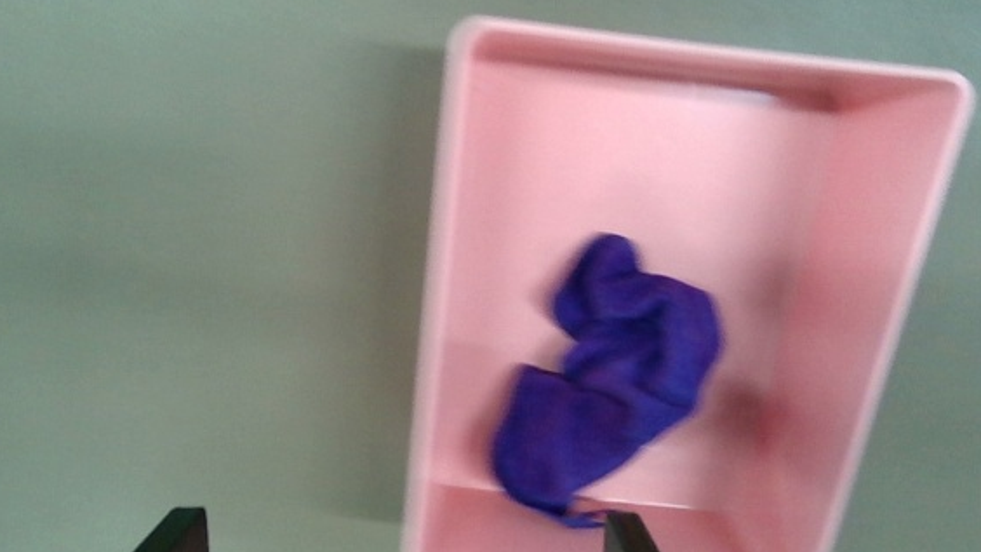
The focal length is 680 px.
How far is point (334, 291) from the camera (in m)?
0.451
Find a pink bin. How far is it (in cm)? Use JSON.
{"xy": [776, 181], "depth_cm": 42.3}
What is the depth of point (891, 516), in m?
0.495
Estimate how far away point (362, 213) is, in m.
0.435
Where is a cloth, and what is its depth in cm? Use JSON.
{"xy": [646, 331], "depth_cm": 41.2}
